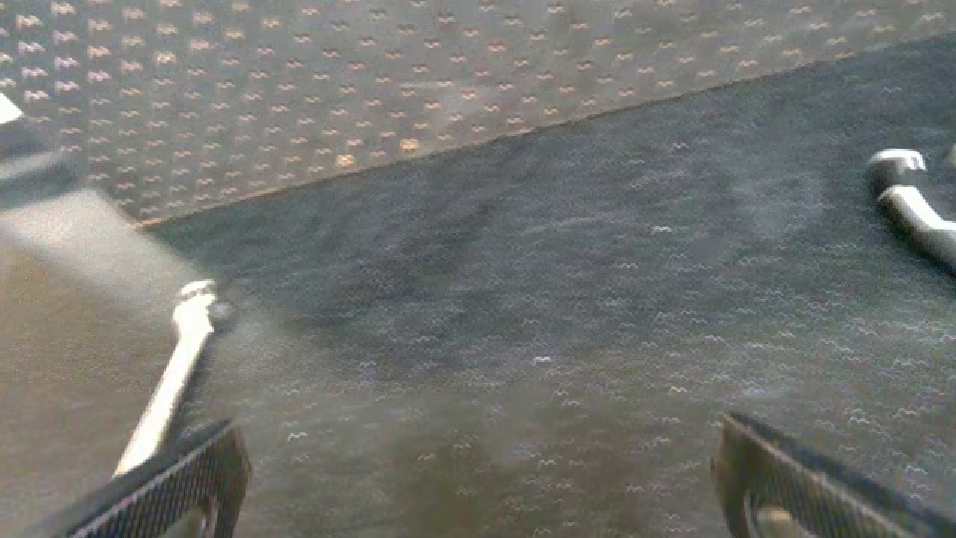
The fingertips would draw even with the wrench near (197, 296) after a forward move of 21 centimeters.
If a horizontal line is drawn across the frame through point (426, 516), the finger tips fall above it.
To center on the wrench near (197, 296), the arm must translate left.
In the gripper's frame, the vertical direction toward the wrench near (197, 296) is down.
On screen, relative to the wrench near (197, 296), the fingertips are lower.
